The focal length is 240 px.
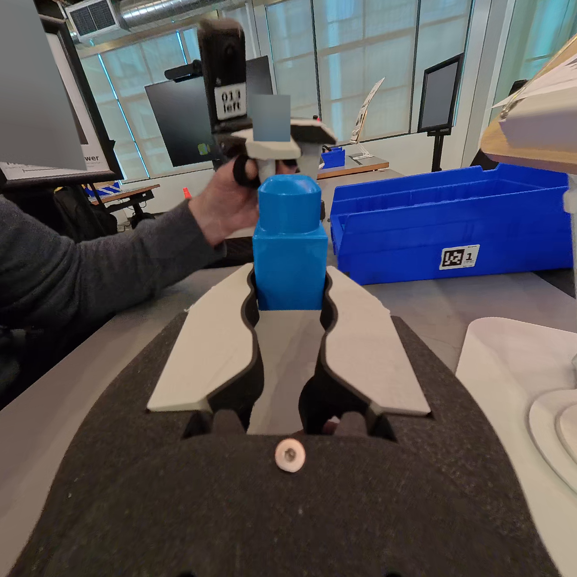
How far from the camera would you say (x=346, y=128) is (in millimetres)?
4332

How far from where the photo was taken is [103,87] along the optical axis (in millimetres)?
4405

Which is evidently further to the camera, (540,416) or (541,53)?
(541,53)

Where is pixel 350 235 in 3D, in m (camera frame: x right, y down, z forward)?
(0.074, -0.064, 0.290)

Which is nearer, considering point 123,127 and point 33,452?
point 33,452

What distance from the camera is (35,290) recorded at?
300mm

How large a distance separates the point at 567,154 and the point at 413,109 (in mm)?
5325

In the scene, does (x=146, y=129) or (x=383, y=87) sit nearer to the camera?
(x=383, y=87)

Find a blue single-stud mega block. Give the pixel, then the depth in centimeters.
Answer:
(288,249), 10.1 centimeters

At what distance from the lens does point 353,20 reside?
360.8 centimetres

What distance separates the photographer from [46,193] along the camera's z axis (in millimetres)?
984

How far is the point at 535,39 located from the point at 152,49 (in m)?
5.724

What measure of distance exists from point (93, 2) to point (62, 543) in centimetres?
557.8

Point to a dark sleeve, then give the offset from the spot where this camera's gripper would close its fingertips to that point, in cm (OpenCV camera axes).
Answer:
(78, 265), offset (-29.3, -2.1, 19.3)

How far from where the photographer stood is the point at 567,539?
112mm

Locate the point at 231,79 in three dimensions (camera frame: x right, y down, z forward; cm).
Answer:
(-6.2, -22.6, 26.2)

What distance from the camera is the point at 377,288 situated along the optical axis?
12.85 inches

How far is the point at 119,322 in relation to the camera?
351 millimetres

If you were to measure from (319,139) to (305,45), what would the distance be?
5153 millimetres
